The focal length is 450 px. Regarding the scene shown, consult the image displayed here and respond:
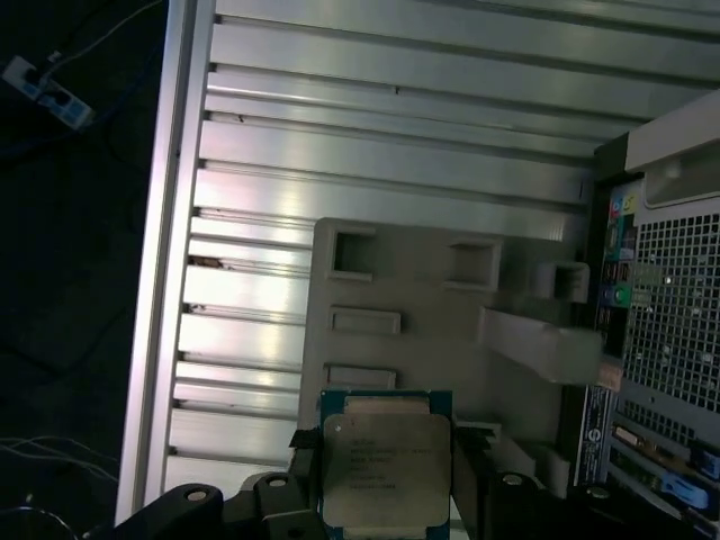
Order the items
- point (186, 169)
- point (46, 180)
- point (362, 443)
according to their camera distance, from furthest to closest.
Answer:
point (46, 180) > point (186, 169) > point (362, 443)

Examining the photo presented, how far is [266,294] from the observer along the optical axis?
0.365m

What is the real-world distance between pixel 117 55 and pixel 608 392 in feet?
4.367

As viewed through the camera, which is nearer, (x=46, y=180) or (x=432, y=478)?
(x=432, y=478)

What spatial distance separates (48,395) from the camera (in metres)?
1.154

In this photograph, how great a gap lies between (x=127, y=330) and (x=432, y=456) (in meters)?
1.196

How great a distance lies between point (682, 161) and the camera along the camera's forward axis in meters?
0.287

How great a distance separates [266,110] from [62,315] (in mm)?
1078

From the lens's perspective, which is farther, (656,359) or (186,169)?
(186,169)

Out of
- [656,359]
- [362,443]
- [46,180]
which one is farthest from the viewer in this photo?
[46,180]

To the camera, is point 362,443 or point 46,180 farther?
point 46,180

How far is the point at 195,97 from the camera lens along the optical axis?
0.359m

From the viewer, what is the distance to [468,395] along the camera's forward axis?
367 mm

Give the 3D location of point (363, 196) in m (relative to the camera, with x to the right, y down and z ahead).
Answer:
(0.003, -0.065, 0.366)

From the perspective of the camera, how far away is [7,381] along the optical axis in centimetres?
114.8

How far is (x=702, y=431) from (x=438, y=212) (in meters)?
0.224

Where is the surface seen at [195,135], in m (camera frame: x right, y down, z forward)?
(-0.134, -0.114, 0.360)

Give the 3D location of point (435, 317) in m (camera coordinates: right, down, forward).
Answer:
(0.062, 0.035, 0.364)

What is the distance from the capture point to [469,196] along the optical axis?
0.371m

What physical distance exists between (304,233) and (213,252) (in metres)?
0.076

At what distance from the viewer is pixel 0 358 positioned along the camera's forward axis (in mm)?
1145

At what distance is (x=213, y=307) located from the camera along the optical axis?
14.41 inches

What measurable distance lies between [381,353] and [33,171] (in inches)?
47.30
